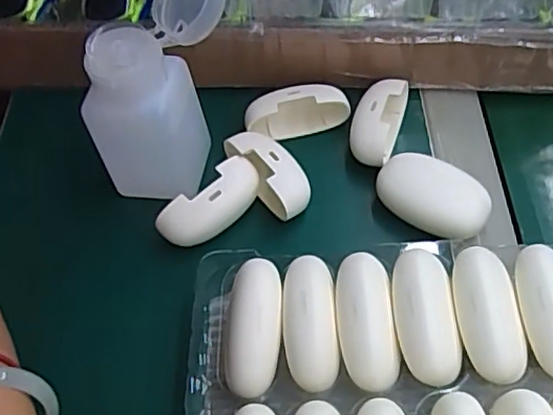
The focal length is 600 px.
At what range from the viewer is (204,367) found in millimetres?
298

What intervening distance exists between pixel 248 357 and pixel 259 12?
0.23 meters

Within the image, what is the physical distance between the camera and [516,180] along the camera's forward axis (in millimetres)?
487

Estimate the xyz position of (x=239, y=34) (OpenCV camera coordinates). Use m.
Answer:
(-0.024, -0.112, 0.387)

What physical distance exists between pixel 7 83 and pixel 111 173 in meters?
0.14

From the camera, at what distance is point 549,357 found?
28.0cm

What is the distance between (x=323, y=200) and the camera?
0.39 meters

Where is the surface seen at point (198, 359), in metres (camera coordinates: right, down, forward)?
(-0.038, 0.076, 0.299)

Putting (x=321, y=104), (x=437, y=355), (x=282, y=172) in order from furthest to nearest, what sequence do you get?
(x=321, y=104)
(x=282, y=172)
(x=437, y=355)

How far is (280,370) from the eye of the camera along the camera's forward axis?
292 mm

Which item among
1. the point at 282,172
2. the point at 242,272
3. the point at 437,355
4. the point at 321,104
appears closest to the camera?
the point at 437,355

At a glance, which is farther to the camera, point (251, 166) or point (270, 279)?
point (251, 166)

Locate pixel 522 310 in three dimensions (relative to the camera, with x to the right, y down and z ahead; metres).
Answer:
(0.120, 0.050, 0.285)

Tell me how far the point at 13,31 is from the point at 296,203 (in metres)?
0.23

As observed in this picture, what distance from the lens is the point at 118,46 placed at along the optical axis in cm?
31.5

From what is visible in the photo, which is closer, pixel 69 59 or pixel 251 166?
pixel 251 166

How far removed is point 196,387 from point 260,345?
0.04m

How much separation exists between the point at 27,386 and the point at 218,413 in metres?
0.09

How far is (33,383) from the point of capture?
0.876ft

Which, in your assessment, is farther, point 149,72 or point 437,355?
point 149,72

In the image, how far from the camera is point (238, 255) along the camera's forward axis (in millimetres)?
334

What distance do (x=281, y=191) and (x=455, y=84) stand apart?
0.510 feet

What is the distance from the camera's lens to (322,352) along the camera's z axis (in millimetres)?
288
